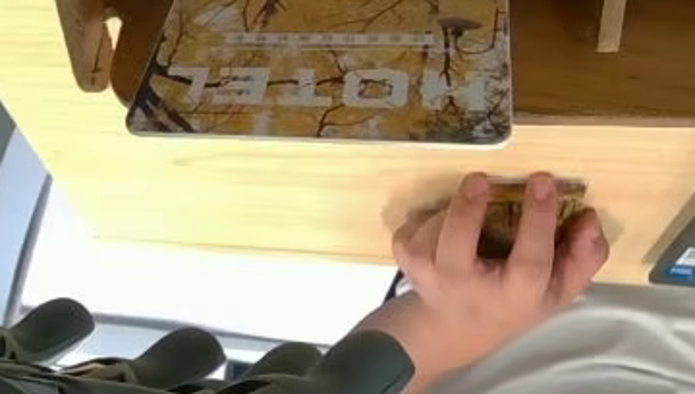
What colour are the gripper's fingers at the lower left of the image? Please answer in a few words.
Black or dark grey
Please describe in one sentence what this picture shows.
A person's hand holds a small object on a light wooden surface, near a flat panel that bears the word "HOTEL" upside down over a picture of trees, with dark gripper fingers visible at the lower left.
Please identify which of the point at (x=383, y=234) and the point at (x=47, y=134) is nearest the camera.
the point at (x=47, y=134)
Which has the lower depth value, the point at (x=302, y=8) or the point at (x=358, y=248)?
the point at (x=302, y=8)
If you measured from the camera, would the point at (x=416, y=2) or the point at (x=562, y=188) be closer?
the point at (x=416, y=2)
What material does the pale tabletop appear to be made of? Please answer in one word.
Wood
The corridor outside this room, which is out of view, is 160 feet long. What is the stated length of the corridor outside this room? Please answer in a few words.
160 feet
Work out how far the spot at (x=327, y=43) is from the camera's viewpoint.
13.3 centimeters
